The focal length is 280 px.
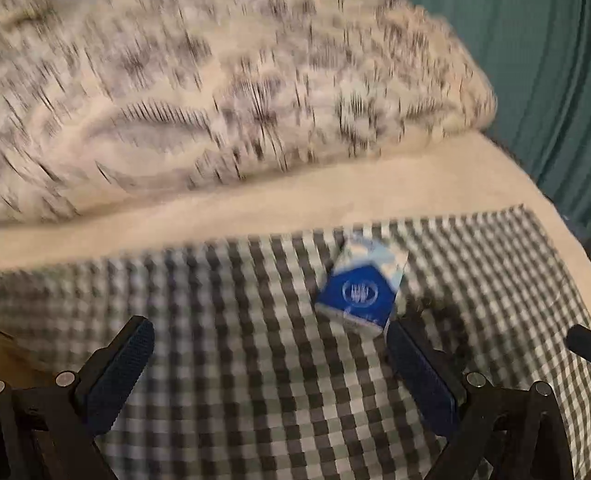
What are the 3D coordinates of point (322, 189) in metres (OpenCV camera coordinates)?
(0.030, -0.054, 0.302)

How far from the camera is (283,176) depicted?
312 millimetres

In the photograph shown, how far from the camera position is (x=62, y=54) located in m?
0.181

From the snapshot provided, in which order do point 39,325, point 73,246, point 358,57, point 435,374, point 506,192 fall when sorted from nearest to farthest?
point 435,374 < point 39,325 < point 73,246 < point 358,57 < point 506,192

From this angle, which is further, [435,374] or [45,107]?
[45,107]

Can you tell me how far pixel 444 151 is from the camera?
382mm

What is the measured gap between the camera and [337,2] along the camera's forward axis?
34.2cm

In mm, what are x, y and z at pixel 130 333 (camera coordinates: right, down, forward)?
(-60, 35, 88)

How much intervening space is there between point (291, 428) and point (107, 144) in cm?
27.5

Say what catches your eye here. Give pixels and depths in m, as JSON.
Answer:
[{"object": "checked cloth", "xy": [258, 337], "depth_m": 0.194}]

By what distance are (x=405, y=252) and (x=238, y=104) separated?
0.208 meters

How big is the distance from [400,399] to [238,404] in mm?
112

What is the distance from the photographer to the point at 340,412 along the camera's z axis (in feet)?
0.533

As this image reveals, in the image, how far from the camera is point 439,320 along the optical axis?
205 millimetres

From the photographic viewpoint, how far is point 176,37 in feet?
0.753

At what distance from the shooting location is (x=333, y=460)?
0.139m

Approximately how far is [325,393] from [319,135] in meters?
0.238

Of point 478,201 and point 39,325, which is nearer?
point 39,325
